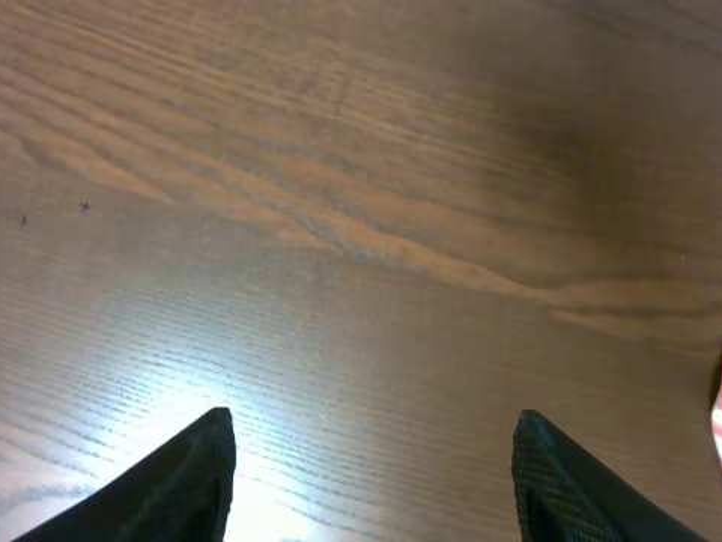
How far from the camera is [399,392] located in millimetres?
309

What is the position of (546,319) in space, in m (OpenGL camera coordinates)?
(0.120, -0.031, -0.310)

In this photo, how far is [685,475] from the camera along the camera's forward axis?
1.021 ft

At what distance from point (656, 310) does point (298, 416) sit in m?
0.24

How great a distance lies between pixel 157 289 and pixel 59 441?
0.11 metres

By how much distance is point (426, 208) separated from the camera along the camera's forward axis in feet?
1.01

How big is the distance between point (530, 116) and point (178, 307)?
25.4cm

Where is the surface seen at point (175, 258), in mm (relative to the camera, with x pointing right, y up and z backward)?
(-115, 8, -307)

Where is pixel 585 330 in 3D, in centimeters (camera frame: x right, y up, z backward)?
(14.5, -3.8, -31.1)

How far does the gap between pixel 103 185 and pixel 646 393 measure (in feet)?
1.22

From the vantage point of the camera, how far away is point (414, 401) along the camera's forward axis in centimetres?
30.9

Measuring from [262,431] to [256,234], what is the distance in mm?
123

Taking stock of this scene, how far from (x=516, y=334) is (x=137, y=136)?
0.27m

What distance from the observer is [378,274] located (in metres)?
0.31

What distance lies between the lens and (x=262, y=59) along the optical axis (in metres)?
0.31

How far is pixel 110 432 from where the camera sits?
12.06 inches

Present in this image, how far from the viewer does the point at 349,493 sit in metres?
0.31

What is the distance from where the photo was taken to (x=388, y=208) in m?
0.31
